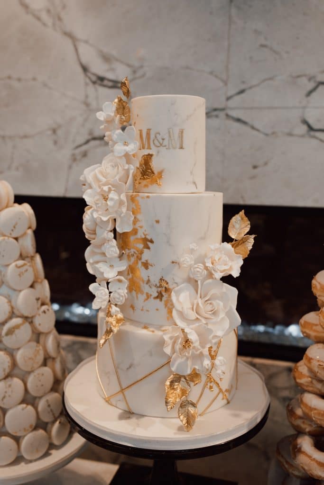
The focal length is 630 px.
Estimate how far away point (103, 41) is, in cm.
114.0
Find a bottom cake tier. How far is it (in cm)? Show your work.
Pixel: (151, 369)
Edges: (96, 361), (236, 385)
Span in pixels = √((236 − 96)² + (385 − 361)²) = 142 px
Physical span ≈ 19.8 cm
Depth = focal length × physical span ÷ span in pixels = 630 × 19.8 ÷ 142 = 87.8 cm
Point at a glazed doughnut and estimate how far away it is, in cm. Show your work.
Pixel: (288, 458)
Edges: (282, 438), (297, 478)
Span in pixels = √((297 − 282)² + (478 − 438)²) = 43 px
Physical span ≈ 6.6 cm
Depth = focal length × physical span ÷ span in pixels = 630 × 6.6 ÷ 43 = 96.7 cm
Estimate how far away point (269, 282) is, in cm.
124.8
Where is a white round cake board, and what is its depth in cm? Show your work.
Pixel: (164, 426)
Edges: (67, 410), (262, 417)
Span in pixels = √((262 − 67)² + (417 − 410)²) = 195 px
Physical span ≈ 26.8 cm
Depth = focal length × physical span ÷ span in pixels = 630 × 26.8 ÷ 195 = 86.6 cm
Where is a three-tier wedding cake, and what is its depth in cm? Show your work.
Pixel: (161, 262)
Edges: (127, 80), (188, 429)
Span in pixels = √((188 − 127)² + (429 − 80)²) = 354 px
Physical span ≈ 48.7 cm
Depth = focal length × physical span ÷ span in pixels = 630 × 48.7 ÷ 354 = 86.7 cm
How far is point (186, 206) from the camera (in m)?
0.855
